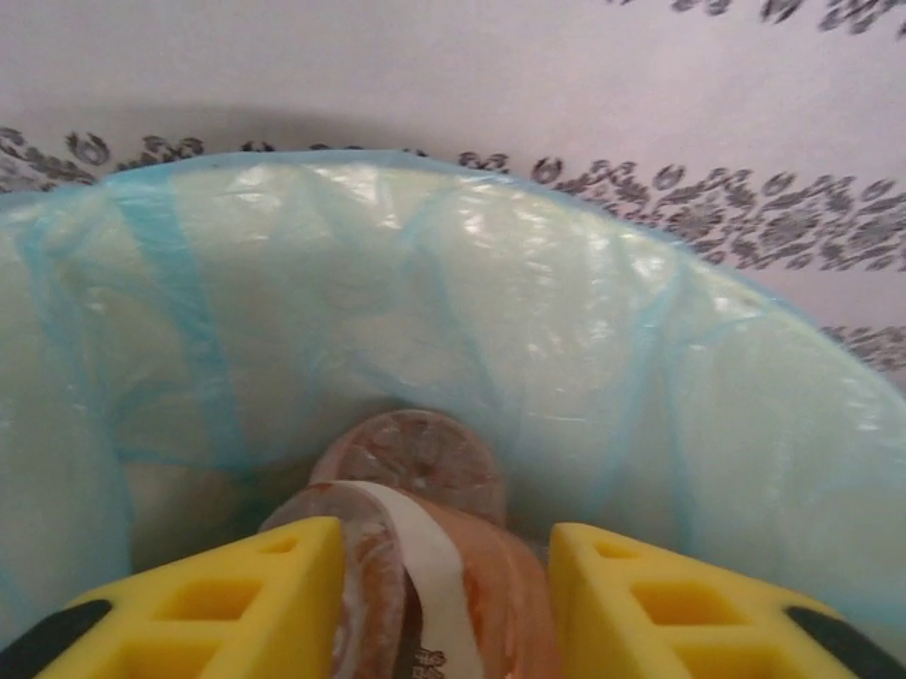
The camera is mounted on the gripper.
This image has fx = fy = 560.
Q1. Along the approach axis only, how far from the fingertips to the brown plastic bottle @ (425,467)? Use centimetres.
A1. Something like 6.5 cm.

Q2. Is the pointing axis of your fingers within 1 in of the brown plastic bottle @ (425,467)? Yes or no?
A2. no

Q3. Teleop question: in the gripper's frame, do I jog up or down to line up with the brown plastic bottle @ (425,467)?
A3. It's down in the gripper's frame.

